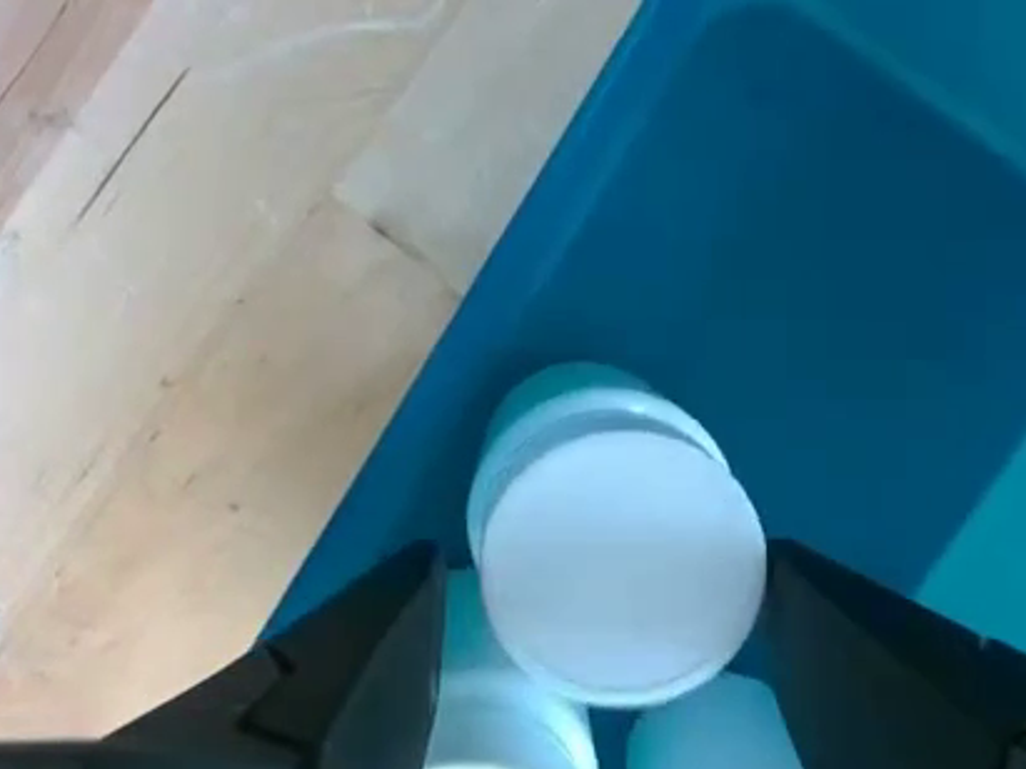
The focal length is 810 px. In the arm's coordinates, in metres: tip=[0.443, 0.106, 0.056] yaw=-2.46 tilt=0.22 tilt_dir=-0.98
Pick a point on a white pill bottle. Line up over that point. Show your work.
White pill bottle: pixel (617, 563)
Spot straight below the gripper: (621, 580)
Gap right in the image ~ -0.002 m
Gap up in the image ~ 0.005 m
Image right, in the arm's axes = (cos(yaw), sin(yaw)) = (cos(-2.46), sin(-2.46)) = (-0.777, -0.630)
Image up, in the arm's axes = (-sin(yaw), cos(yaw)) = (0.630, -0.777)
Move = gap right * image right + gap up * image up = -0.002 * (-0.777, -0.630) + 0.005 * (0.630, -0.777) = (0.005, -0.003) m
Target = tip + move = (0.443, 0.106) + (0.005, -0.003) = (0.448, 0.103) m
Length of the move = sqrt(0.005**2 + (-0.003)**2) = 0.006 m
Already lined up (within 0.02 m)? 0.006 < 0.02, so yes
